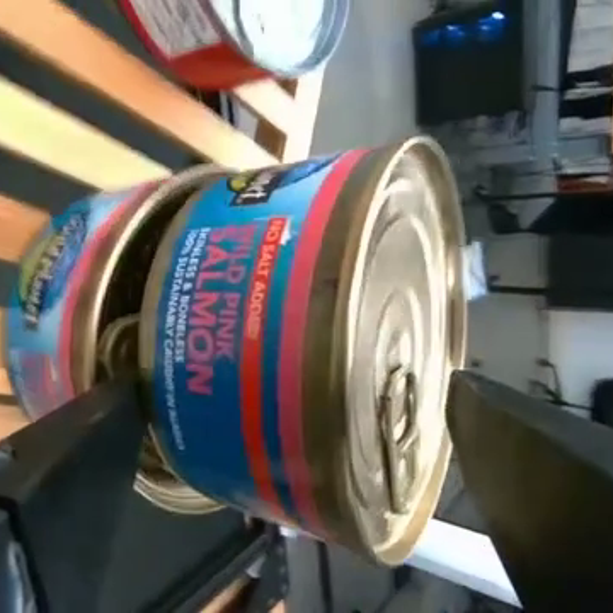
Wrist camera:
The arm's lateral step to align the jaws with the blue-labelled can at column 75, row 298 is 4.5 cm left.
The forward distance from the fingertips along the approach axis to the red-sided tin at column 227, row 43 is 7.2 cm.
Ignoring sideways offset, the blue-labelled can at column 75, row 298 is ahead of the fingertips along the tool axis by 1.6 cm.
Looking through the wrist camera, the vertical separation between the gripper's forward line and the red-sided tin at column 227, row 43 is 7.0 cm up.
The gap from the gripper tips to the pink-and-blue salmon can at column 302, row 334 is around 1.8 cm.
To center on the red-sided tin at column 227, row 43, the arm must translate left.
